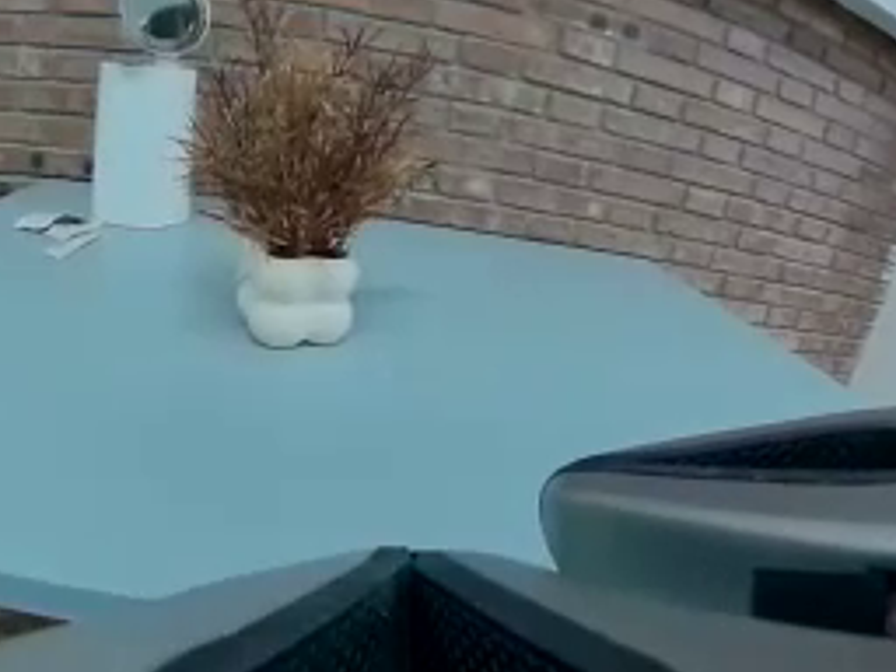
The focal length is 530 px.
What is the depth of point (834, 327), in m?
1.214
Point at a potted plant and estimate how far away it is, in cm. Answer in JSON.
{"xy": [302, 138], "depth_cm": 36.1}
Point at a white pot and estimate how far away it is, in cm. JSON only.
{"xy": [288, 299], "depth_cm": 41.4}
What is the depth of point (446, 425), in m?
0.367
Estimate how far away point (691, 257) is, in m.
1.070
